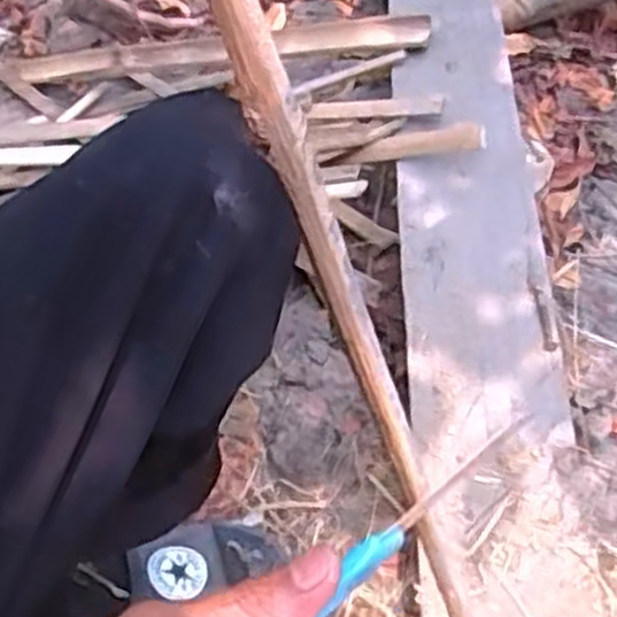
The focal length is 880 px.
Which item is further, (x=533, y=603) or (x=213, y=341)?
(x=533, y=603)

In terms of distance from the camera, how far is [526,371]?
0.62 metres

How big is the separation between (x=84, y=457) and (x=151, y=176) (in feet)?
0.42

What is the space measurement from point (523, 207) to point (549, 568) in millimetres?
285

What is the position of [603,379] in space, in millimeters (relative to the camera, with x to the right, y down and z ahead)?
(253, 58, 767)

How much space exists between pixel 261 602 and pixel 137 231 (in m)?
0.18

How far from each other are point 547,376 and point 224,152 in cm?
32.0

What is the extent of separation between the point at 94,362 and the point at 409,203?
1.321ft

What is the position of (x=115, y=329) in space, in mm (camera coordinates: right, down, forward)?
(-85, 8, 392)

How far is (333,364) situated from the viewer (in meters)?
0.81

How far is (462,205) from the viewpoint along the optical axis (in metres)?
0.72

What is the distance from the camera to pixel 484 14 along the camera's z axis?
2.861ft

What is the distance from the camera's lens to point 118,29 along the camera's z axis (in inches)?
50.42

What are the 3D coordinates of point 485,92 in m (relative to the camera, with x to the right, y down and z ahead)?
(0.163, -0.200, 0.795)

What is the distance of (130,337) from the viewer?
1.292ft

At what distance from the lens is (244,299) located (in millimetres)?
416

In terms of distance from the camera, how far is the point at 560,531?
55.1 cm

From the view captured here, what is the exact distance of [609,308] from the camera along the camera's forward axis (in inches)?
33.25

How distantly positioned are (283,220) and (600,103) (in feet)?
2.54

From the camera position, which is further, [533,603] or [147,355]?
[533,603]
